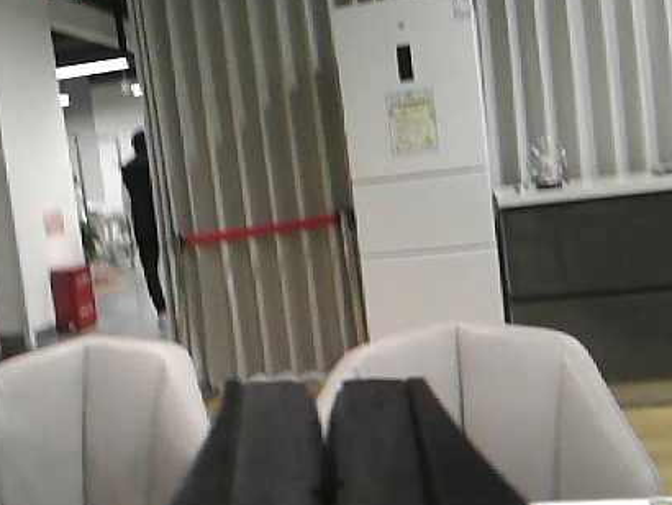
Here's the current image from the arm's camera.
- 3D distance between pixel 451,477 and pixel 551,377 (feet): 3.5
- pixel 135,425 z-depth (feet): 4.3
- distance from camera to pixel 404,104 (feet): 11.0
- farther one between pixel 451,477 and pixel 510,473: pixel 510,473
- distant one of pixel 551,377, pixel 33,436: pixel 33,436
